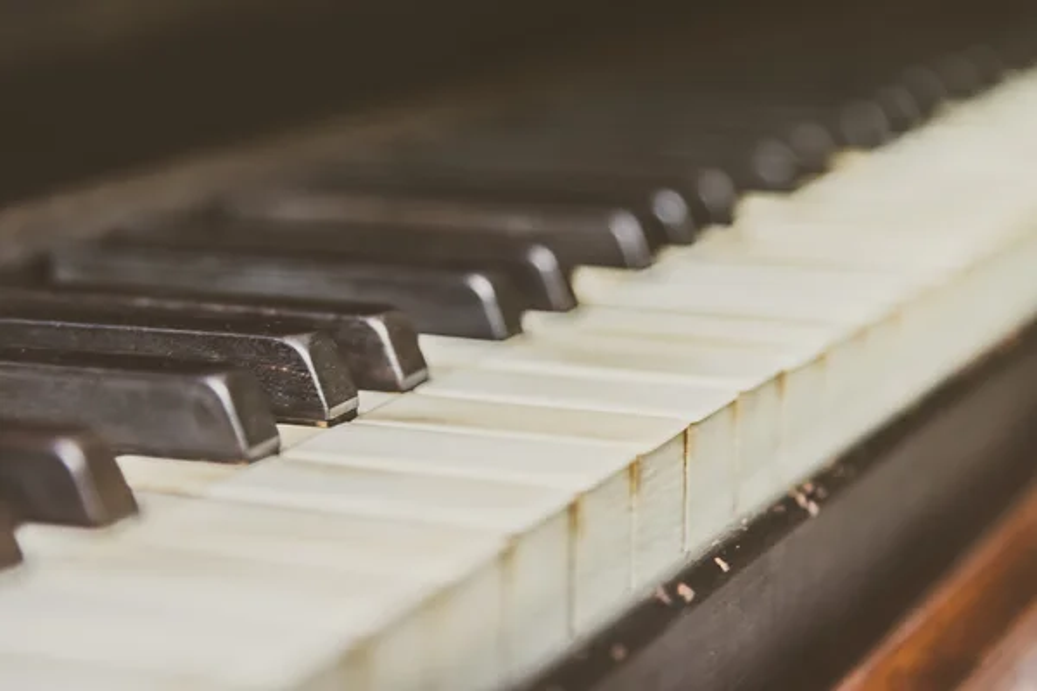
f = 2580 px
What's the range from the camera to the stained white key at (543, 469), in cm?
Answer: 37.2 cm
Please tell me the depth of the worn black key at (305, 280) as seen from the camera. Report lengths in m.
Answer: 0.474 m
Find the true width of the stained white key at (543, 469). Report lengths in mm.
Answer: 27 mm
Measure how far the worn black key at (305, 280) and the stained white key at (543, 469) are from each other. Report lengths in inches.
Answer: 4.5 in
